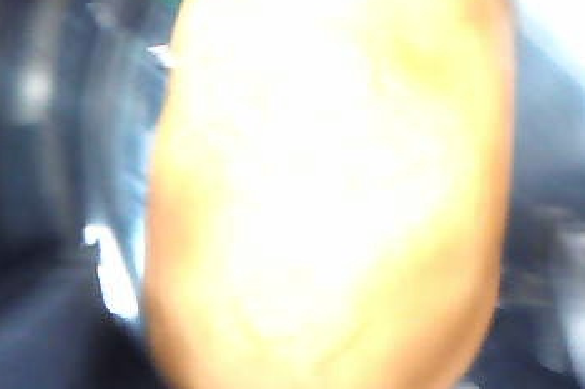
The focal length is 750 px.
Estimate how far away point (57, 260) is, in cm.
10.9
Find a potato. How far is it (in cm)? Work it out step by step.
Location: (331, 168)
Edges: (154, 149), (508, 186)
Apparent size = √((508 − 154)² + (186 − 149)²) = 356 px
Physical size ≈ 5.0 cm
Depth = focal length × physical size / apparent size = 750 × 5.0 / 356 = 10.5 cm
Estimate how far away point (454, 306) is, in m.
0.096
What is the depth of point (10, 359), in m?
0.087
